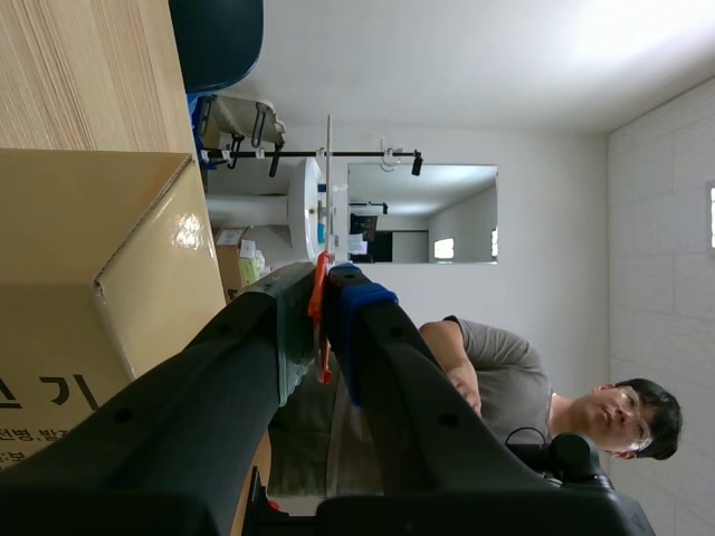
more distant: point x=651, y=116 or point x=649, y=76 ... point x=651, y=116
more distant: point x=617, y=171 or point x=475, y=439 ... point x=617, y=171
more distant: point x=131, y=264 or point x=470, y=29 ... point x=470, y=29
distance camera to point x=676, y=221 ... 2.1 m
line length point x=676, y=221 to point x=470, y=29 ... 1.4 m
